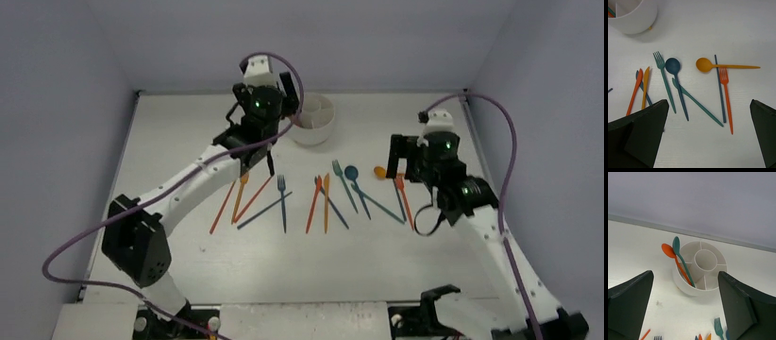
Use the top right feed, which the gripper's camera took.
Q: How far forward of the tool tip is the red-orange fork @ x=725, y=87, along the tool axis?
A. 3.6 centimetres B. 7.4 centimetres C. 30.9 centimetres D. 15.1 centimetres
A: D
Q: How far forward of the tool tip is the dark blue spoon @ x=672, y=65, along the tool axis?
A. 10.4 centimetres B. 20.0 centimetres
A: B
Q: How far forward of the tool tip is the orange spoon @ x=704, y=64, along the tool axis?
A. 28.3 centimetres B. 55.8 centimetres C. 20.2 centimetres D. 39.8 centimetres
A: C
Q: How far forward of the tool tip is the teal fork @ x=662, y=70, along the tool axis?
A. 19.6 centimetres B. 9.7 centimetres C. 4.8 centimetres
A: A
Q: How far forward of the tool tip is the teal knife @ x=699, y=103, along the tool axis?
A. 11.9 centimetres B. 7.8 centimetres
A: A
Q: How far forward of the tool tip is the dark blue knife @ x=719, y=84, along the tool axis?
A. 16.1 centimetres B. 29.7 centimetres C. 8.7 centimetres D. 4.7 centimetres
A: A
